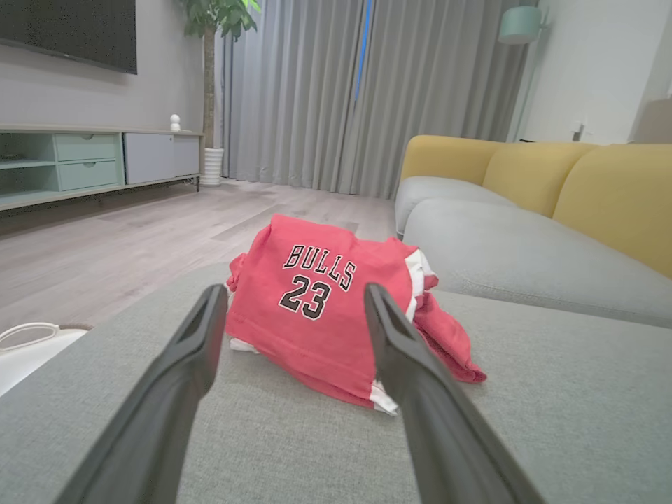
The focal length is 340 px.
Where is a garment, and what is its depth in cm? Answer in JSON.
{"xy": [304, 274], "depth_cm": 28.7}
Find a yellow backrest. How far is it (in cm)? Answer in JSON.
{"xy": [649, 198], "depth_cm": 94.6}
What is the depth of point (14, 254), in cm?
138.9
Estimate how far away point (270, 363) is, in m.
0.30
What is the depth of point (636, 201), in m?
0.99
